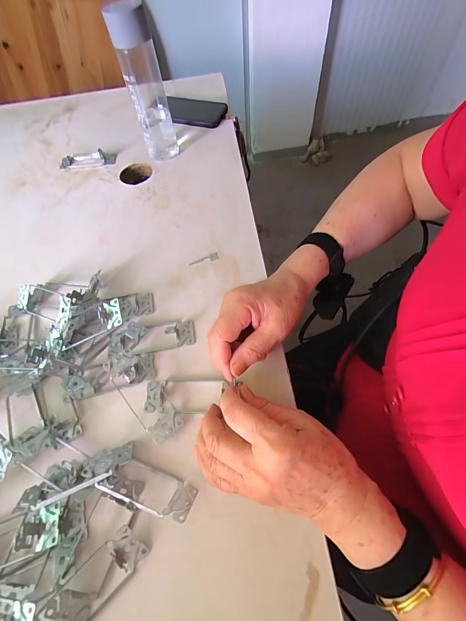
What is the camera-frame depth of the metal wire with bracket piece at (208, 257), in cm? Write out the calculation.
Edges: (188, 265), (218, 255)
Real size across the line of sight ≈ 4.5 cm
Size in the image = √((218 − 188)² + (265 − 255)²) = 32 px
Focal length ≈ 290 px
Depth = focal length × real size / size in the image = 290 × 4.5 / 32 = 40.8 cm
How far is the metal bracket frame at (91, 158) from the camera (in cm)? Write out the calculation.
Edges: (61, 161), (117, 155)
Real size across the line of sight ≈ 10.6 cm
Size in the image = √((117 − 61)² + (161 − 155)²) = 56 px
Depth = focal length × real size / size in the image = 290 × 10.6 / 56 = 54.9 cm
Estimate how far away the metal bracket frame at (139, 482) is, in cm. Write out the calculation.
Edges: (91, 457), (184, 521)
Real size across the line of sight ≈ 10.7 cm
Size in the image = √((184 − 91)² + (521 − 457)²) = 113 px
Depth = focal length × real size / size in the image = 290 × 10.7 / 113 = 27.5 cm
